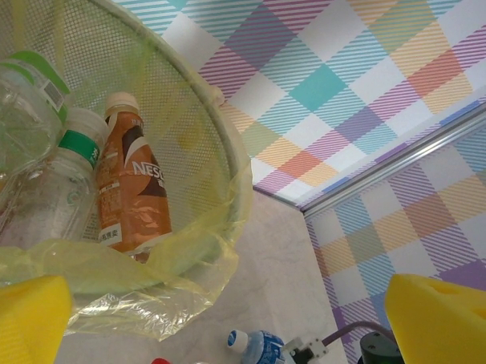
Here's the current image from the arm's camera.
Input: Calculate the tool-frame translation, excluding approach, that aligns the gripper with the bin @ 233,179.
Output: 0.7 cm right, 5.1 cm down
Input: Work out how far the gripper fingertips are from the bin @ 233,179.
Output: approximately 17.8 cm
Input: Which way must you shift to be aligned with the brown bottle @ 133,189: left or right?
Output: left
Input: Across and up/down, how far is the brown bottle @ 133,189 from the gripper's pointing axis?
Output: 7.1 cm left, 4.7 cm down
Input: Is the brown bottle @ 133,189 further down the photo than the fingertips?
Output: no
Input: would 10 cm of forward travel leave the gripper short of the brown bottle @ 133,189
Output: yes
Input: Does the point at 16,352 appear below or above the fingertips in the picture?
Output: below
